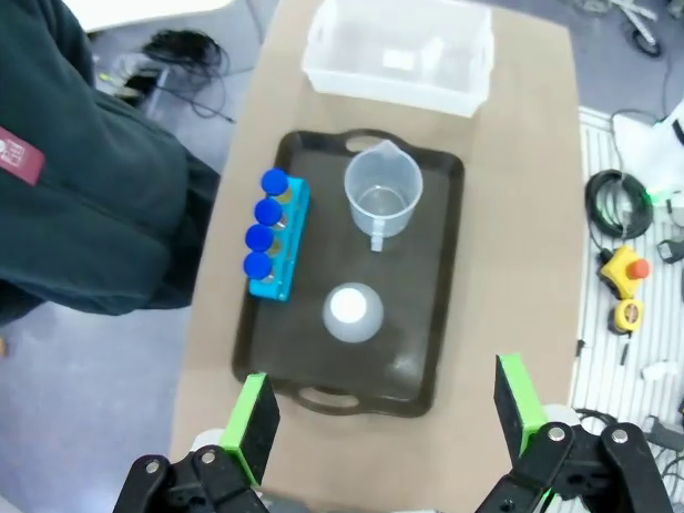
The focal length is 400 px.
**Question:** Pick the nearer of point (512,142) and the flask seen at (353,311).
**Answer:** flask seen at (353,311)

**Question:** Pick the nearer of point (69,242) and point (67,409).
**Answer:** point (69,242)

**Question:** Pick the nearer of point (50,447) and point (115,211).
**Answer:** point (115,211)

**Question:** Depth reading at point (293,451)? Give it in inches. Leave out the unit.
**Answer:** 21.2

